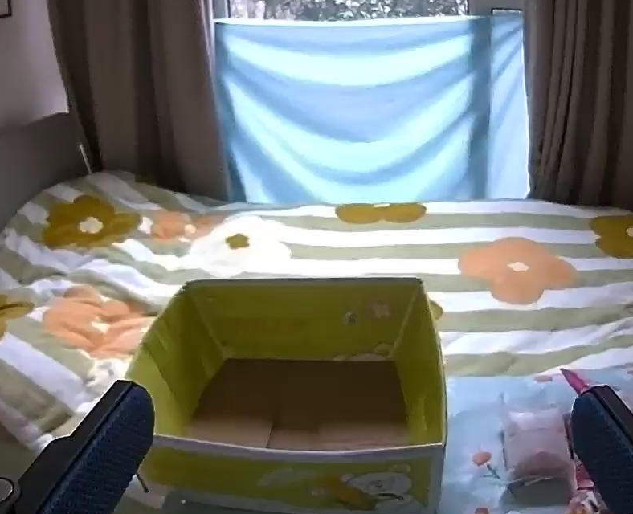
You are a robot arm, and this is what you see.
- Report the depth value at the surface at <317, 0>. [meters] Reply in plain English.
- The z-distance from the camera to the surface at <317, 0> is 1.496 meters.
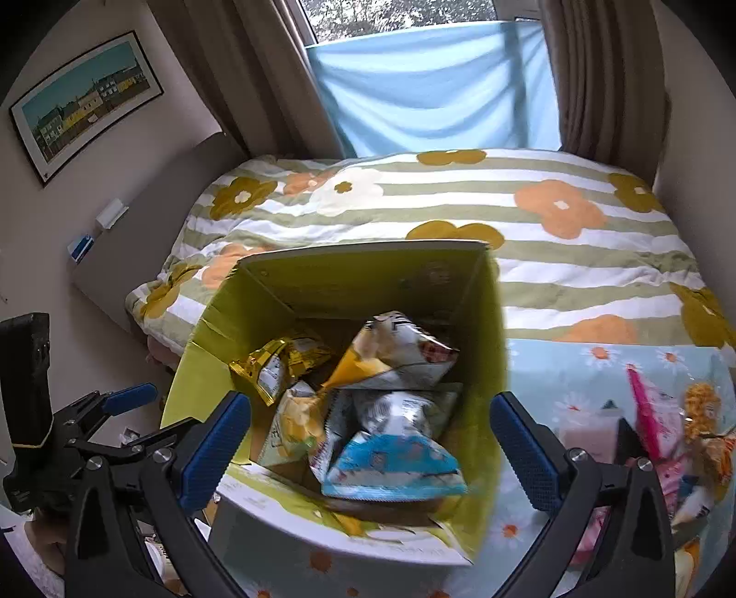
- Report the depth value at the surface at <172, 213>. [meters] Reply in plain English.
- The z-distance from the camera to the surface at <172, 213> is 0.925 meters.
